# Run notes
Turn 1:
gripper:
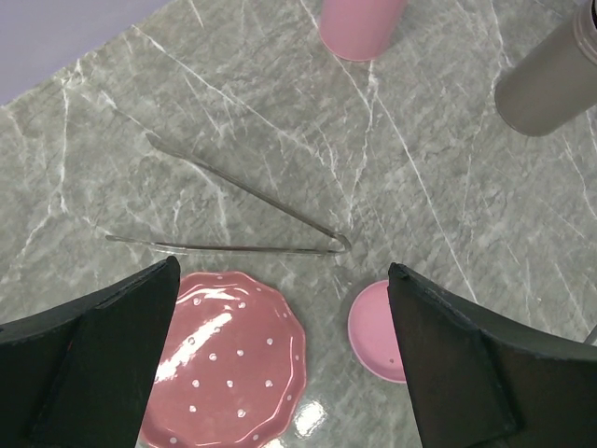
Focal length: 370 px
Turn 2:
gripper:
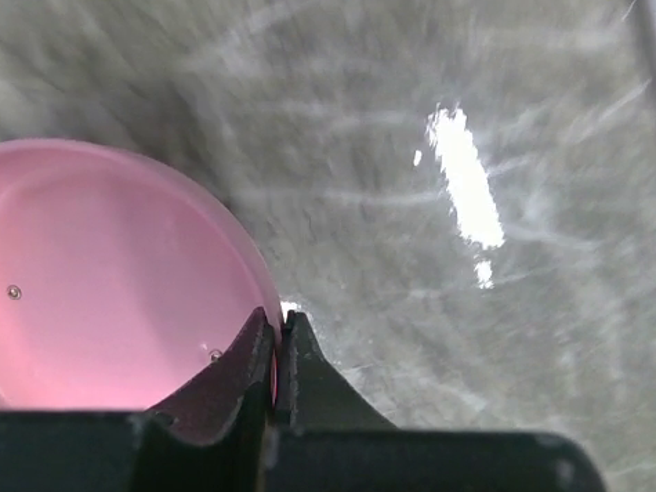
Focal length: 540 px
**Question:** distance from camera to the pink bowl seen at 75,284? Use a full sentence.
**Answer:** The pink bowl seen at 75,284 sits 6.1 inches from the camera.

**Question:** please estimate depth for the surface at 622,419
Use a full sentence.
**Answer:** The surface at 622,419 has a depth from the camera of 8.8 inches.

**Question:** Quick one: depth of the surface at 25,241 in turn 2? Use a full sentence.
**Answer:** Along the camera's viewing axis, the surface at 25,241 in turn 2 is 5.9 inches out.

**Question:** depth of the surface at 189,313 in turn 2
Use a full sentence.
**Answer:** From the lens, the surface at 189,313 in turn 2 is about 6.1 inches away.

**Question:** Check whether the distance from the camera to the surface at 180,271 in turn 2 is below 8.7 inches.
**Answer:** Yes

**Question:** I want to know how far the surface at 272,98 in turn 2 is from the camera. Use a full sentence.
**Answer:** The surface at 272,98 in turn 2 lies at roughly 7.3 inches from the camera.

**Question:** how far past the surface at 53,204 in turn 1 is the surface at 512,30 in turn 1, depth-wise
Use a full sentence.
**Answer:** Relative to the surface at 53,204 in turn 1, the surface at 512,30 in turn 1 is further back by 5.1 inches.

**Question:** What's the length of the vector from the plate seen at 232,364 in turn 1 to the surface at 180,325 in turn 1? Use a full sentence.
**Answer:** The surface at 180,325 in turn 1 lies at a distance from the plate seen at 232,364 in turn 1 of about 2.8 inches.

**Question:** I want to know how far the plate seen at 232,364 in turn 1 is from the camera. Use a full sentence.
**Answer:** Looking through the camera, the plate seen at 232,364 in turn 1 is about 15.6 inches away.

